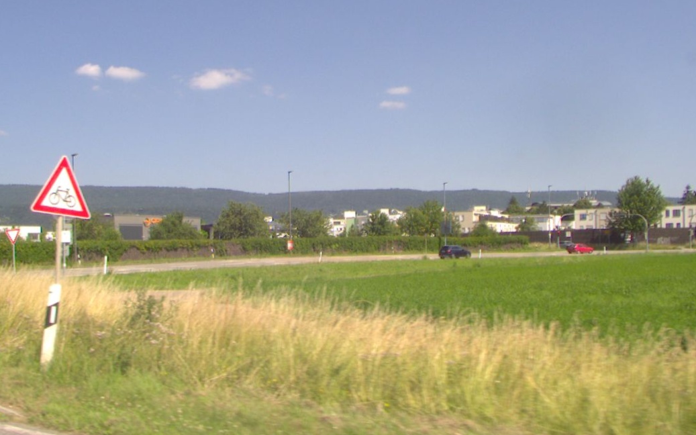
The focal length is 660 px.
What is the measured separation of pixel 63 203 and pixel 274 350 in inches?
128

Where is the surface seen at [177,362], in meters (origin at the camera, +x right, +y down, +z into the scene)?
(-2.03, 1.65, 7.59)

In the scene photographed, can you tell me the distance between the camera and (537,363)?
808 centimetres

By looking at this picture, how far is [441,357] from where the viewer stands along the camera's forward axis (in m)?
7.88

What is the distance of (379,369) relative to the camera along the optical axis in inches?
271

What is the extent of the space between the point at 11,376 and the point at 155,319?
2.64 meters

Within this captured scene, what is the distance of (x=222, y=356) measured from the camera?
787 centimetres

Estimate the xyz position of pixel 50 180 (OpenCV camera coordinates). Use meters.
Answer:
(-3.70, -0.45, 7.85)

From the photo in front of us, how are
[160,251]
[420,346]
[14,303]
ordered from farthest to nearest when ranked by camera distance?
[160,251] → [14,303] → [420,346]

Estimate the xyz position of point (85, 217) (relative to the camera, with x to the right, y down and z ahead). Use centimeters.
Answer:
(-340, -1, 822)

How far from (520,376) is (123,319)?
6047 millimetres

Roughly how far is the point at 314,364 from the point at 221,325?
2400 millimetres

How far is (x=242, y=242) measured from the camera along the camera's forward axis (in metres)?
77.7

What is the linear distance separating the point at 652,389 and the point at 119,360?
5.88 meters

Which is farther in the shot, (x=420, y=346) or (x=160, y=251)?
(x=160, y=251)

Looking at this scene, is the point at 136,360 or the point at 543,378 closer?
the point at 543,378

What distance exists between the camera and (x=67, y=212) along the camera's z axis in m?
8.03

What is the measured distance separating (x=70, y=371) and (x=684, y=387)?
249 inches

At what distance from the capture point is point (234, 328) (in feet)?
32.6

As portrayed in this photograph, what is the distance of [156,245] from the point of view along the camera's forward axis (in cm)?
6772

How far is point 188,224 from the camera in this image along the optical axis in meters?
75.4

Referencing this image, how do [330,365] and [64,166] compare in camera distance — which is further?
[64,166]

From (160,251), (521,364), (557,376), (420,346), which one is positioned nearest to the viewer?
(557,376)
